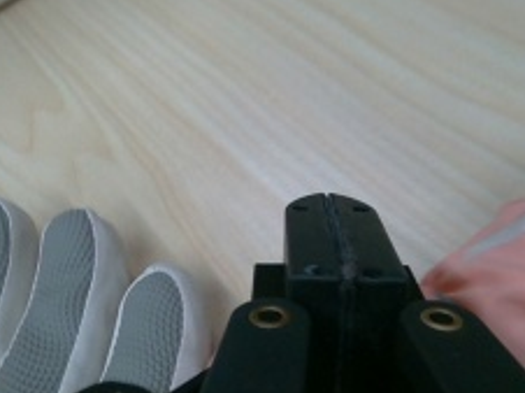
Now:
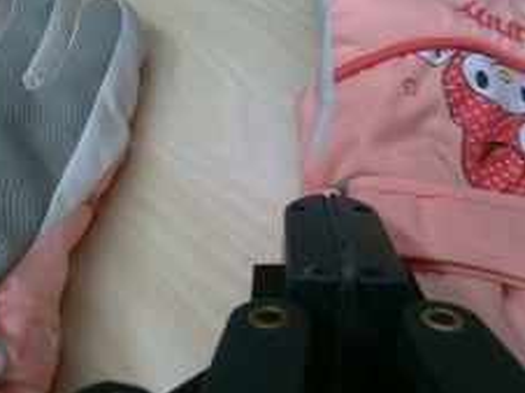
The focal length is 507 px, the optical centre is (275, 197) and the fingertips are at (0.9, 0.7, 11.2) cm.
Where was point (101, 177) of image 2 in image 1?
out of view
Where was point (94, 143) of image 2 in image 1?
out of view
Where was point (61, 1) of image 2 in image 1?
[100, 274]
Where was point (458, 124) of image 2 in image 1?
out of view
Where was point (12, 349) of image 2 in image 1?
out of view
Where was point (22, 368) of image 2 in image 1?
out of view
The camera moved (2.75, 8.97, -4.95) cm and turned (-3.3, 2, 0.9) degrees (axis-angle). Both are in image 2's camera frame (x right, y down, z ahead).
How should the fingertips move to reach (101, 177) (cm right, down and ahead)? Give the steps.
Match in image 1: out of view, so can't triangulate
Depth by eye ≈ 16.2 cm
Right of the camera = (x - centre x) * depth / focal length = (101 - 275) * 16.2 / 507 = -5.6 cm
Down from the camera = (y - centre y) * depth / focal length = (177 - 197) * 16.2 / 507 = -0.6 cm
From the fingertips = (right, down, depth) - fingertips = (-5.6, -0.6, 16.2) - (0.9, 0.7, 11.2) = (-6.5, -1.3, 5.0) cm
Between the fingers? no
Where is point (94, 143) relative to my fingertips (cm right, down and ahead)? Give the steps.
Match in image 1: out of view, so can't triangulate
Depth by eye ≈ 16.3 cm
Right of the camera = (x - centre x) * depth / focal length = (94 - 275) * 16.3 / 507 = -5.8 cm
Down from the camera = (y - centre y) * depth / focal length = (143 - 197) * 16.3 / 507 = -1.7 cm
From the fingertips = (right, down, depth) - fingertips = (-5.8, -1.7, 16.3) - (0.9, 0.7, 11.2) = (-6.7, -2.4, 5.1) cm
Between the fingers? no
